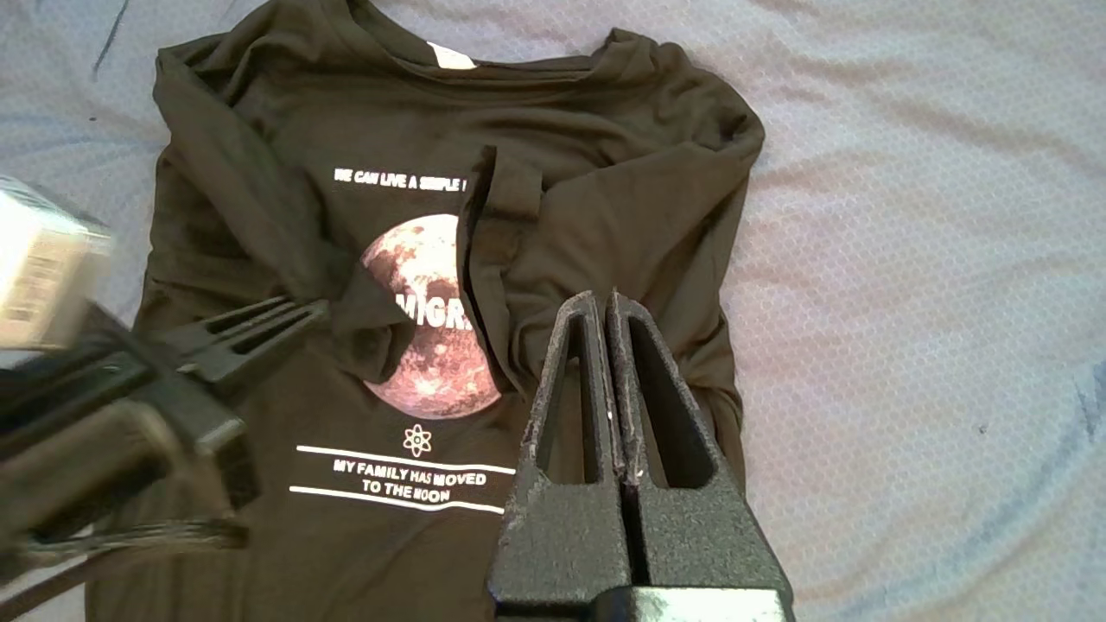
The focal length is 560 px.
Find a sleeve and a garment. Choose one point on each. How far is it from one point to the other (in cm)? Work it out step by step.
Sleeve: pixel (627, 230), depth ≈ 36.5 cm
Garment: pixel (401, 187), depth ≈ 37.8 cm
Gap across the image ≈ 15.5 cm
Depth gap = 37.8 - 36.5 = 1.3 cm
Distance = sqrt(gap across the image^2 + depth gap^2) = sqrt(15.5^2 + 1.3^2) = 15.6 cm
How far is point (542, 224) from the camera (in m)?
0.369
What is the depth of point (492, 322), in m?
0.350
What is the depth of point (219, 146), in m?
0.356
